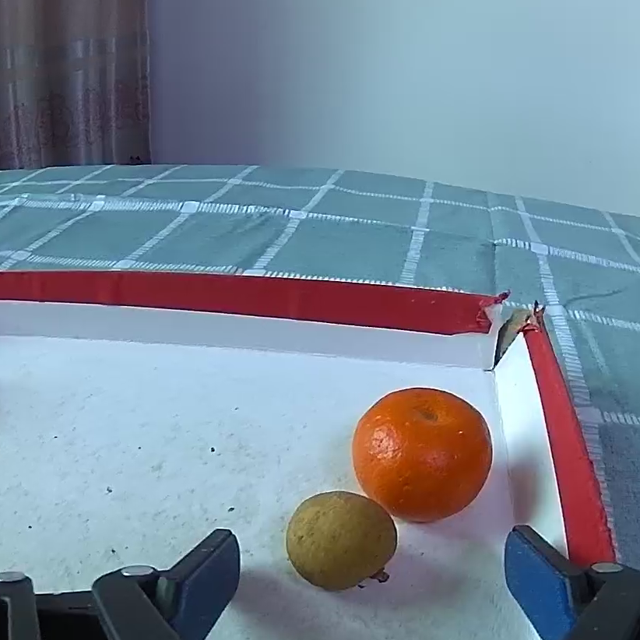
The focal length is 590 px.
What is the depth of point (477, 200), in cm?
51.6
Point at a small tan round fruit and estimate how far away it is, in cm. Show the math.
Pixel: (341, 540)
Endpoints: (291, 517), (386, 564)
Apparent size = √((386 − 291)² + (564 − 517)²) = 106 px
Real size ≈ 2.9 cm
Depth = focal length × real size ÷ apparent size = 590 × 2.9 ÷ 106 = 16.1 cm
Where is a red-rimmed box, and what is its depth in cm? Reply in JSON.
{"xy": [193, 291], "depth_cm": 25.2}
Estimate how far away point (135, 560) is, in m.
0.162
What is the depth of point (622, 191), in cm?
90.6
